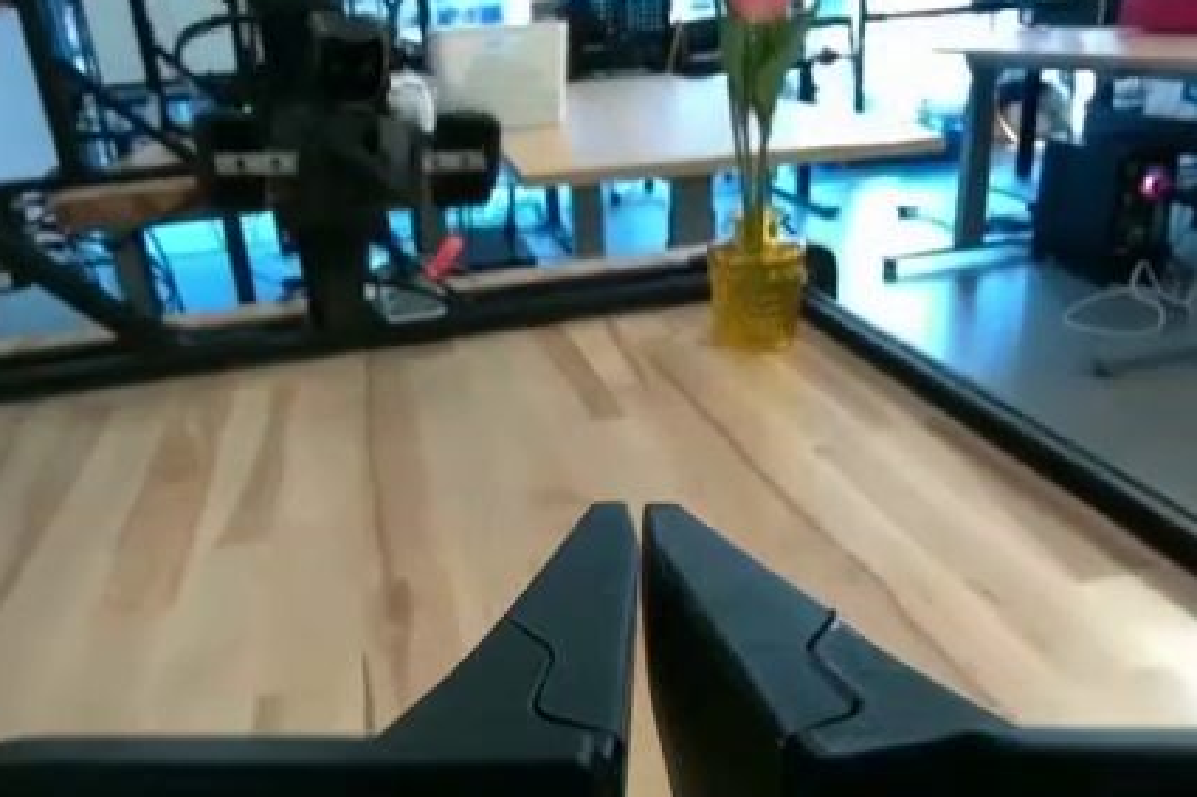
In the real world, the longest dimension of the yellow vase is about 98 millimeters.
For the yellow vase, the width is 69 millimeters.
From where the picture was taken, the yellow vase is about 679 millimeters away.
